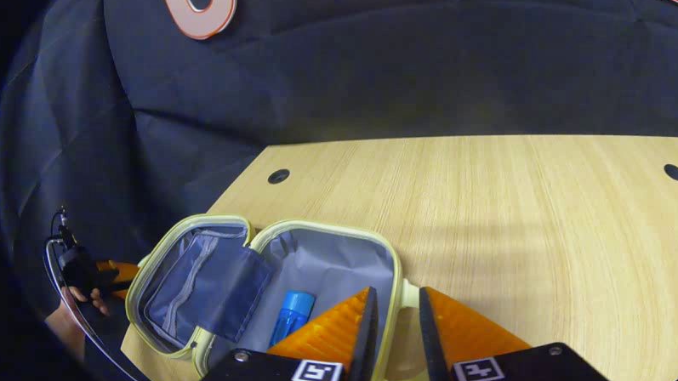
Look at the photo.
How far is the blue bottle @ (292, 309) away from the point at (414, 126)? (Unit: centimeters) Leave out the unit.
44.1
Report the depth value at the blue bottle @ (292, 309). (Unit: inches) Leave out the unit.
11.3
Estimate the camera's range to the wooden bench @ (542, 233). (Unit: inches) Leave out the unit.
11.8
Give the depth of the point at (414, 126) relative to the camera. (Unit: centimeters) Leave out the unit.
53.7
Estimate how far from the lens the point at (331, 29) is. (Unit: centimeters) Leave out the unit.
40.3
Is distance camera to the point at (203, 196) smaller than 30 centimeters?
No
